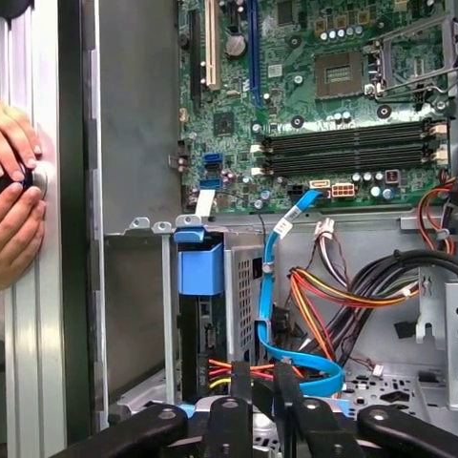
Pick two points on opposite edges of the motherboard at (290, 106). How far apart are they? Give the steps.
Physical size ≈ 25.0 cm
Endpoints: (180, 106), (447, 106)
Size in the image = 447 - 180 = 267 px
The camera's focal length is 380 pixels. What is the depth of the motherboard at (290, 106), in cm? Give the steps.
Depth = focal length · physical size / size in the image = 380 · 25.0 / 267 = 35.6 cm
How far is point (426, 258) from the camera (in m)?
0.269
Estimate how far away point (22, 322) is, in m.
0.488
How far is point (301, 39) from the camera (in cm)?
35.5
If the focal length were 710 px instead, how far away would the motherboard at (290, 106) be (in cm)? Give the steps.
Depth = focal length · physical size / size in the image = 710 · 25.0 / 267 = 66.5 cm
